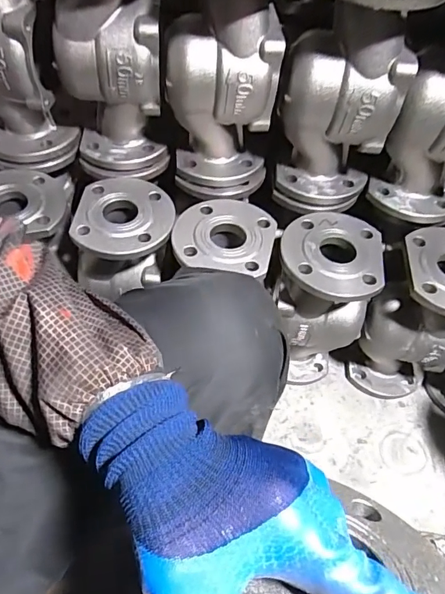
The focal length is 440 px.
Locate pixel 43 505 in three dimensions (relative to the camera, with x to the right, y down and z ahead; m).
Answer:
(-0.125, 0.146, 0.285)

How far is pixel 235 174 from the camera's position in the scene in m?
0.692

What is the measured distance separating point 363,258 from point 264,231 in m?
0.145

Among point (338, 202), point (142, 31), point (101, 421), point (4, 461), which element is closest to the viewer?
point (101, 421)

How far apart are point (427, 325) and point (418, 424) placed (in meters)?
0.223

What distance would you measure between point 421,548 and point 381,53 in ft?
1.696

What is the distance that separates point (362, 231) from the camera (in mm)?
667

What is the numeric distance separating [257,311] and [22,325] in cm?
14.6

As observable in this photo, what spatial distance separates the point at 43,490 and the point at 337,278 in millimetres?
454

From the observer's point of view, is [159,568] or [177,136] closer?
[159,568]

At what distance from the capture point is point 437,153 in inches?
24.08

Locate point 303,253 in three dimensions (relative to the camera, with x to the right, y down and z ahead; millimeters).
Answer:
(113, -59, 633)

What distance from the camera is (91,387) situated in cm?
21.1

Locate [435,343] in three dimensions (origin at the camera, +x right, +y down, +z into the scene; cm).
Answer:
(32.2, 7.3, 67.8)

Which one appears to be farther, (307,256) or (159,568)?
(307,256)

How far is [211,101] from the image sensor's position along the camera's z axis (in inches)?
23.64

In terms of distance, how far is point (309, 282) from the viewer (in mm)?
602

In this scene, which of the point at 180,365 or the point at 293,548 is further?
the point at 180,365

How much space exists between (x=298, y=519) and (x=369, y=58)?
0.538 meters

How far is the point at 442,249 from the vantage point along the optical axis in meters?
0.649

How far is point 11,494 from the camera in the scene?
0.277 m

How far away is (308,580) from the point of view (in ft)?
0.579

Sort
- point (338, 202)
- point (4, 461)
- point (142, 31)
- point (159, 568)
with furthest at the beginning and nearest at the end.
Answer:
point (338, 202), point (142, 31), point (4, 461), point (159, 568)
